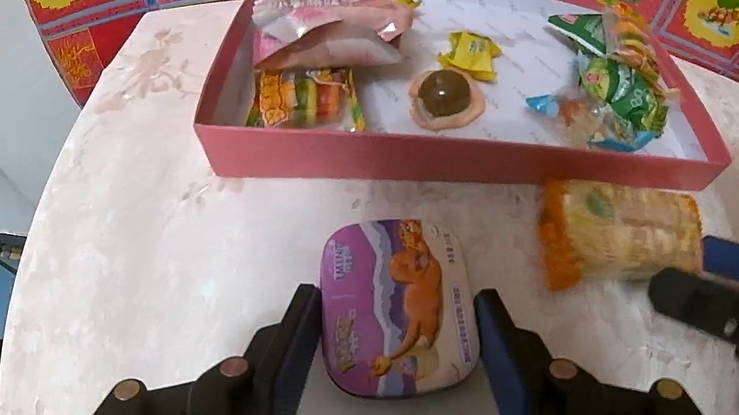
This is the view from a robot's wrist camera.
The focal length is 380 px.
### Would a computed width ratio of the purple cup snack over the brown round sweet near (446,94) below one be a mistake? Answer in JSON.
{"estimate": "yes"}

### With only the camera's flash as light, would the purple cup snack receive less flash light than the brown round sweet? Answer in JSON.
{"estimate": "no"}

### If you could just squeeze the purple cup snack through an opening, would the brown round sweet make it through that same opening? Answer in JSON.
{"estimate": "yes"}

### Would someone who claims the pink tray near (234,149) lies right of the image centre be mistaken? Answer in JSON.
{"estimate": "yes"}

